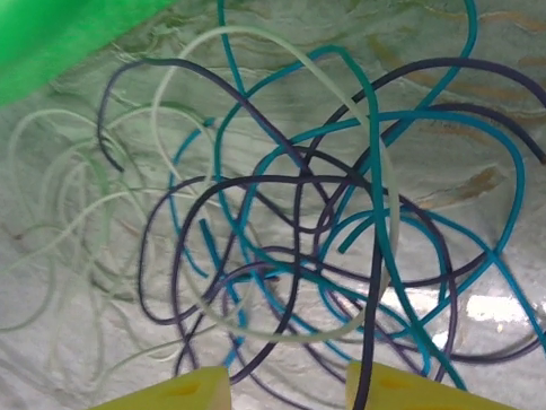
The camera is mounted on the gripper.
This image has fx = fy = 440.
the spot at (537, 381) distance from lens: 12 cm.
depth difference (the spot at (73, 366) farther than the spot at (468, 240)): 13 cm.
the spot at (205, 304) distance to camera: 17 cm.
